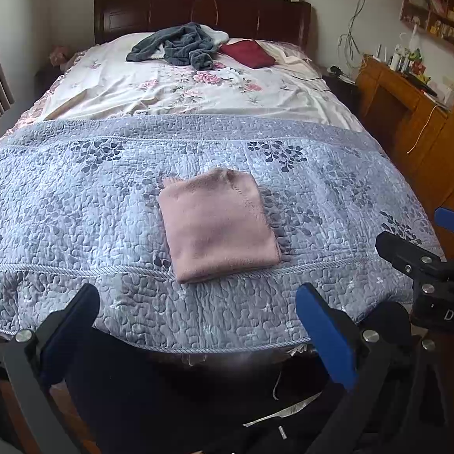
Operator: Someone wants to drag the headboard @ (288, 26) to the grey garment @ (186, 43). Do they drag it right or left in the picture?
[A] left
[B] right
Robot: A
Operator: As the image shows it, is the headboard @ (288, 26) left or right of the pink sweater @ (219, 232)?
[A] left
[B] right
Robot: B
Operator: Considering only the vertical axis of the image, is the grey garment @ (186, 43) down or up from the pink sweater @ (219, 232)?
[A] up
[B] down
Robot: A
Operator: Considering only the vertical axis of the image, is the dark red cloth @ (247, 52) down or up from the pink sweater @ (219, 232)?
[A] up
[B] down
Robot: A
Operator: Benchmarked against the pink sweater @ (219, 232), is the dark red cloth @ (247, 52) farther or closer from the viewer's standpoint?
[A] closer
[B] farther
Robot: B
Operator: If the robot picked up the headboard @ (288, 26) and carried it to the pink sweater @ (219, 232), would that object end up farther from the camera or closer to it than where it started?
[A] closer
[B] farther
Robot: A
